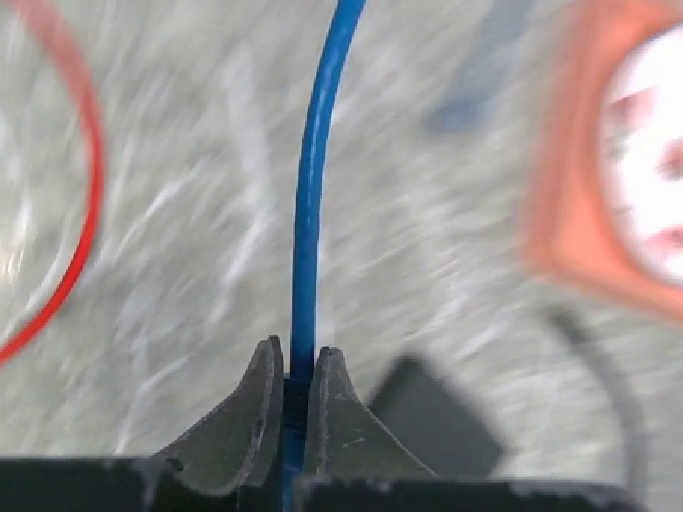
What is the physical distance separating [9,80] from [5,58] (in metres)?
0.01

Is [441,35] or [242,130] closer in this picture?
[242,130]

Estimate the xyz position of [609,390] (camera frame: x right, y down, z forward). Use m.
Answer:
(0.219, 0.110, 0.480)

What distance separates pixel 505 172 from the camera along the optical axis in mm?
434

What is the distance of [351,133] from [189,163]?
0.10 metres

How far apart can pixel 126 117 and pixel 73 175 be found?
0.137 ft

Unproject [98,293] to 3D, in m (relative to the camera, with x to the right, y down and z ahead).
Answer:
(-0.125, 0.020, 0.302)

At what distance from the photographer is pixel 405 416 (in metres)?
0.36

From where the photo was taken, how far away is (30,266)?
0.946 feet

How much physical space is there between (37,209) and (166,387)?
4.44 inches

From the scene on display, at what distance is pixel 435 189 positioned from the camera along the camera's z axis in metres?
0.40

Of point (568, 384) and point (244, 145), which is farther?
point (568, 384)

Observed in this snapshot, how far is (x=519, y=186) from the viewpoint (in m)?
0.44

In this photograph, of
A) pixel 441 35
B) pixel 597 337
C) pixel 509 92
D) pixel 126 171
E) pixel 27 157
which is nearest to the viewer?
pixel 27 157

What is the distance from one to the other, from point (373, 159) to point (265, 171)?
7.5 cm

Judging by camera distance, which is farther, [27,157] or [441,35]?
[441,35]

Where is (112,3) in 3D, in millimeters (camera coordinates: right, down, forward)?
(-120, -131, 312)

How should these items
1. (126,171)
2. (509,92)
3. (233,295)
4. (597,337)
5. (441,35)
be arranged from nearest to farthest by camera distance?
(126,171)
(233,295)
(441,35)
(509,92)
(597,337)

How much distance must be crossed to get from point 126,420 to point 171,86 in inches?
7.13

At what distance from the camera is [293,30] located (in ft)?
1.18

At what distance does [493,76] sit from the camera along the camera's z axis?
431 millimetres

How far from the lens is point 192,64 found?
0.33 m

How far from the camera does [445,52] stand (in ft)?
1.35
